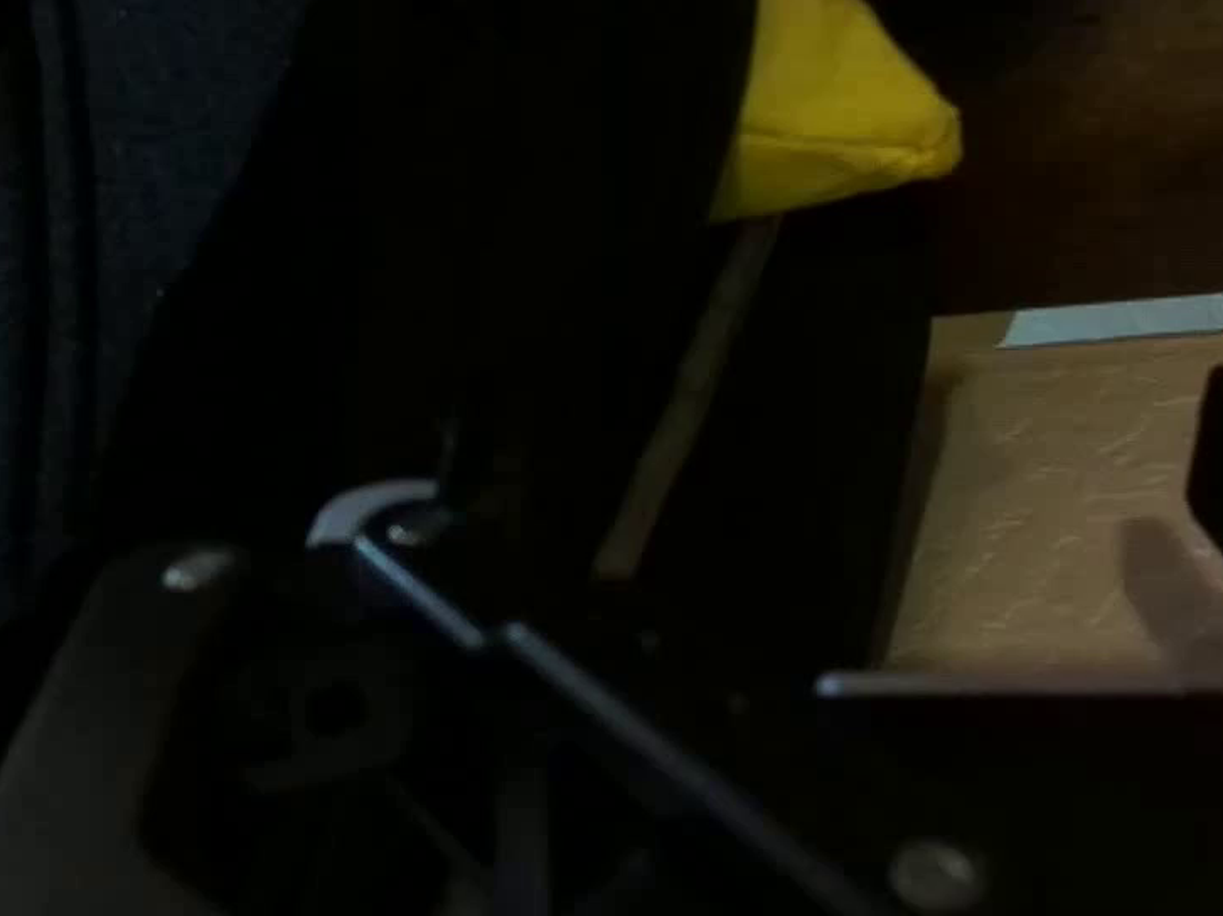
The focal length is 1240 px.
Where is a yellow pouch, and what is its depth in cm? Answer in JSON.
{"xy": [849, 122], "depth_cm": 20.1}
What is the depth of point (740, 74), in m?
0.198
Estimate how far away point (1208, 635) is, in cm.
24.1
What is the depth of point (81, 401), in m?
0.202
